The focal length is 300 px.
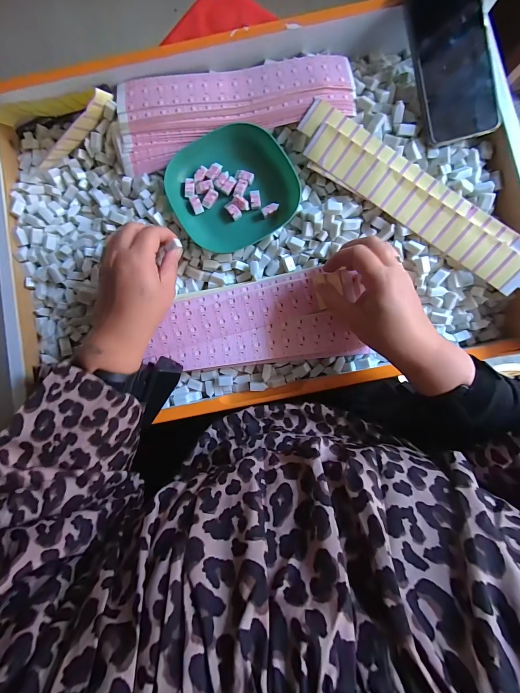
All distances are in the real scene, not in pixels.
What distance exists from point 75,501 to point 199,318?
7.67 inches

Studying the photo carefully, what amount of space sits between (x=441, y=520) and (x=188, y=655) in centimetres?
15.7

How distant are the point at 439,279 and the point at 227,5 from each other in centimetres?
49.1

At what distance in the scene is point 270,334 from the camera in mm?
350

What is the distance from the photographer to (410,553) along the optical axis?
19.6 cm

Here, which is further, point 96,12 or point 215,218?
point 96,12

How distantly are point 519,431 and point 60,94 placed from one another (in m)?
0.542

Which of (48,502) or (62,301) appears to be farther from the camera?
(62,301)

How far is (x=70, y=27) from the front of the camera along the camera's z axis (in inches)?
39.47

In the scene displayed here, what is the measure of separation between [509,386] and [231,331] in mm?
262

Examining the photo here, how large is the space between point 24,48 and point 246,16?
54.27 inches

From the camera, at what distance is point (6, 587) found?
0.667 ft

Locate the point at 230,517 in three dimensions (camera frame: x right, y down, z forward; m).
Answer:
(-0.020, 0.110, 0.221)

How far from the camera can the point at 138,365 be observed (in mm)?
291

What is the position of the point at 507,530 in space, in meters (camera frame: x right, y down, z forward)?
(0.154, 0.111, 0.213)

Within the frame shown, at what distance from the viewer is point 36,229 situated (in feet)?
1.071

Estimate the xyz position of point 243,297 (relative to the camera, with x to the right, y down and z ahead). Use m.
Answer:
(-0.019, -0.061, 0.339)

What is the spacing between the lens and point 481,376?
272 mm

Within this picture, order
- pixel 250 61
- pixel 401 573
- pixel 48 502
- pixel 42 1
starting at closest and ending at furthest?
pixel 401 573
pixel 48 502
pixel 250 61
pixel 42 1

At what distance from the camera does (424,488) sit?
225 mm

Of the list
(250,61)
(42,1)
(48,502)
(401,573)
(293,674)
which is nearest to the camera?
(293,674)

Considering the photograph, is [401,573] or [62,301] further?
[62,301]

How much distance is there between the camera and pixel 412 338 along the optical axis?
268mm
